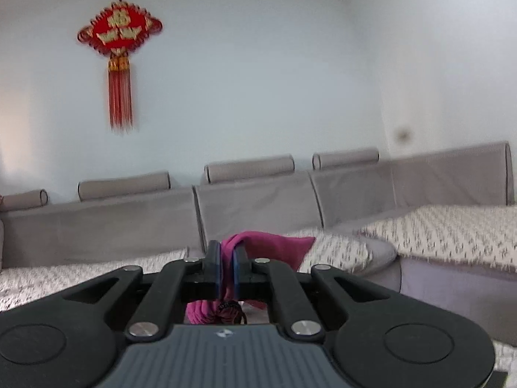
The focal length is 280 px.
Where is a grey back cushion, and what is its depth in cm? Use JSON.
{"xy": [280, 205], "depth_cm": 127.8}
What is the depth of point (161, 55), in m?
1.309
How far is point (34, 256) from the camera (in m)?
1.068
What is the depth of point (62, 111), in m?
1.206
